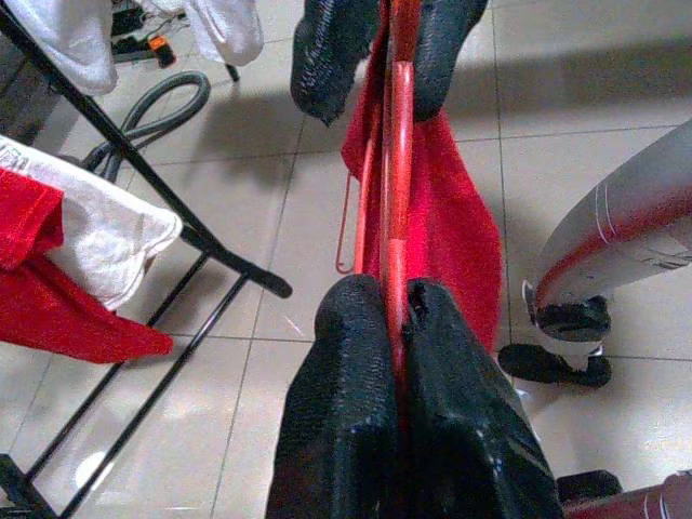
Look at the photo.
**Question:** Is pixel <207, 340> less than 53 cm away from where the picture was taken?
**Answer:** no

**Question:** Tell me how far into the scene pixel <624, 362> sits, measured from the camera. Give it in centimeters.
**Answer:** approximately 76 cm

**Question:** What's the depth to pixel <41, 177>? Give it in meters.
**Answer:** approximately 0.51 m

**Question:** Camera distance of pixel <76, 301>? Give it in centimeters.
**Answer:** approximately 59 cm

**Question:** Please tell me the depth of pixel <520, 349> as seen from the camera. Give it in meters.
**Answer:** approximately 0.76 m

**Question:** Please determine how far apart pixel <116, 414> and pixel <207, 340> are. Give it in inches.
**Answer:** approximately 10 in

